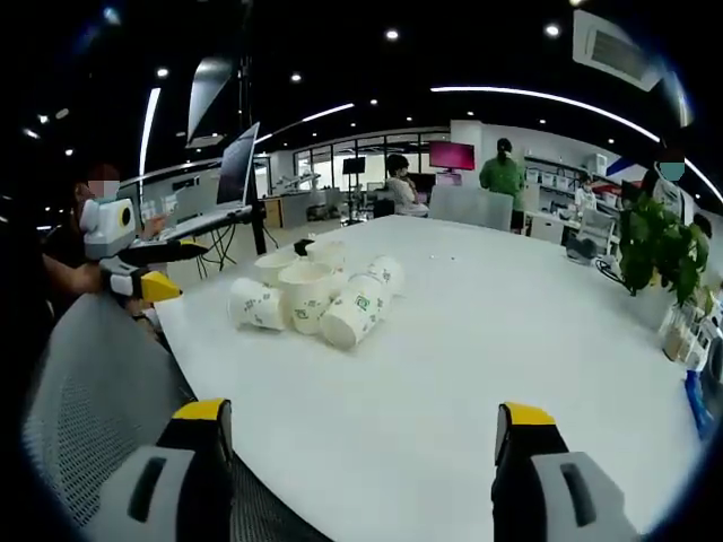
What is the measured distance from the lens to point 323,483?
0.132 m

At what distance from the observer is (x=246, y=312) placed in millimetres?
326

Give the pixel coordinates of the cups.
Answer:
(316, 299)
